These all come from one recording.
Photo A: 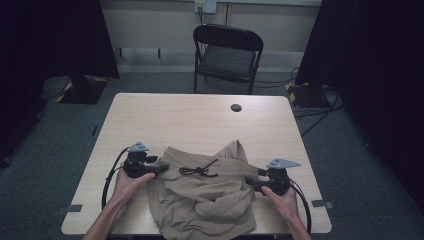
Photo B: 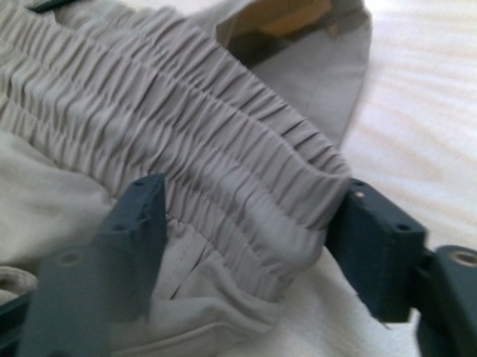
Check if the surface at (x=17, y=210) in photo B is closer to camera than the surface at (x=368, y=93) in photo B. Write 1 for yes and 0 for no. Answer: 1
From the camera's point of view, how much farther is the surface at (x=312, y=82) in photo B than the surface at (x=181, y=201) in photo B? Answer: about 5.9 centimetres
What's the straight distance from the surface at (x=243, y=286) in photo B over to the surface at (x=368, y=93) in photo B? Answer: about 12.7 centimetres
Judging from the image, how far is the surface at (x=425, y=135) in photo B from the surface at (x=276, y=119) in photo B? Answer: about 8.8 centimetres
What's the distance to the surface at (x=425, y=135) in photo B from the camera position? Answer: about 15.4 centimetres
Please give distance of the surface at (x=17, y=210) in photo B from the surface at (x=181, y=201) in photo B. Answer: about 7.0 centimetres
